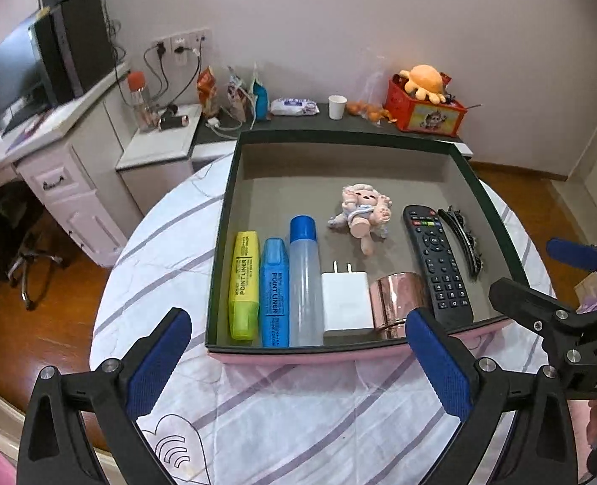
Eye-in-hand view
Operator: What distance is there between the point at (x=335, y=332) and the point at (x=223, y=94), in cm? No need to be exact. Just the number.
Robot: 110
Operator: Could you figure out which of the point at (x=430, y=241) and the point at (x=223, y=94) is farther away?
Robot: point at (x=223, y=94)
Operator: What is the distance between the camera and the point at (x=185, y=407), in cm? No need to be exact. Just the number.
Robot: 16
